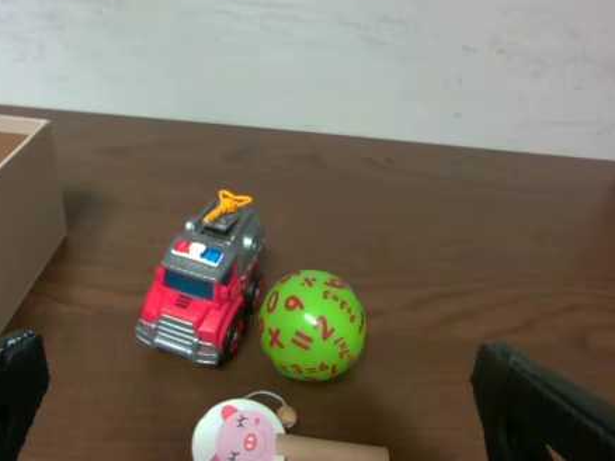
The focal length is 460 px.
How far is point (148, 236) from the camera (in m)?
0.389
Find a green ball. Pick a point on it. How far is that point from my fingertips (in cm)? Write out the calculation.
Where the fingertips would meet: pixel (254, 373), depth ≈ 9.5 cm
Green ball: pixel (311, 311), depth ≈ 25.2 cm
Forward = object depth − fingertip depth = 25.2 − 9.5 = 15.7 cm
Right of the fingertips ≈ 3.1 cm
Down from the fingertips ≈ 2.3 cm
Straight-line distance = √(forward² + right² + down²) = √(15.7² + 3.1² + 2.3²) = 16.2 cm
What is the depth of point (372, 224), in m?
0.436
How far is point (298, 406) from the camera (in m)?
0.265
